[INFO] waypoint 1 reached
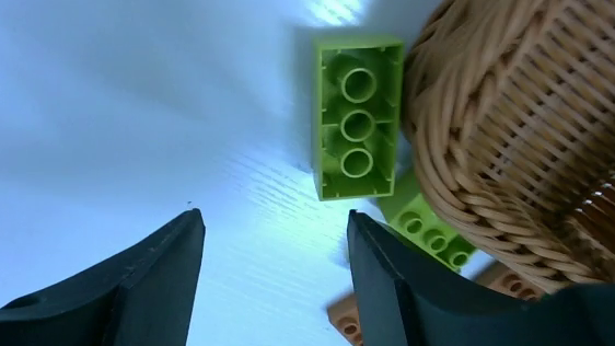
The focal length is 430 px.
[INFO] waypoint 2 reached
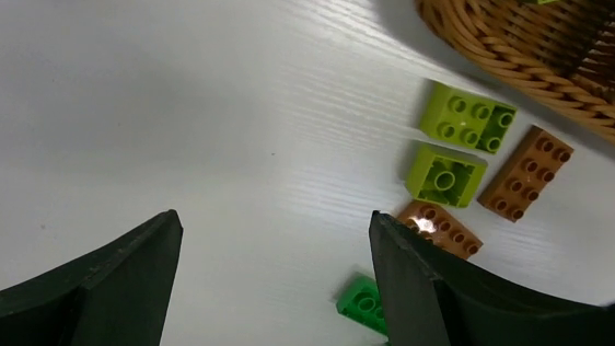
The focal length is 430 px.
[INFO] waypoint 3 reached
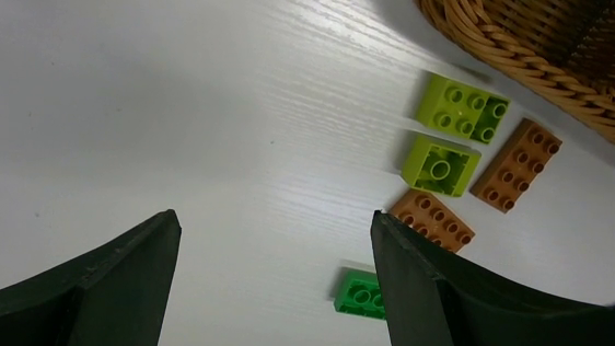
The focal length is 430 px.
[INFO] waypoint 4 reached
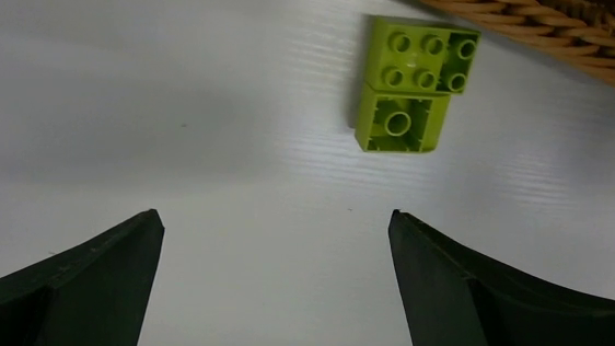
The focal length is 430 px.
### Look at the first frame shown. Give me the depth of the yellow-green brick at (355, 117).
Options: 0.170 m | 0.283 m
0.170 m

